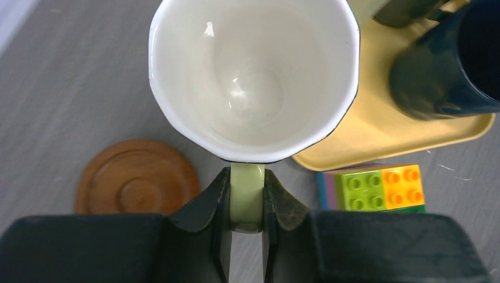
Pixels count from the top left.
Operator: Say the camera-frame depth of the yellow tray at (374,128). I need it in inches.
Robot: 10 in.
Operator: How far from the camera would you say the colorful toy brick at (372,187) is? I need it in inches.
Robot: 8 in.
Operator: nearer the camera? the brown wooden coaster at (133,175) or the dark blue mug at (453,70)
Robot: The dark blue mug.
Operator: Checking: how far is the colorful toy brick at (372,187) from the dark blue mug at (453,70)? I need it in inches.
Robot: 4 in.
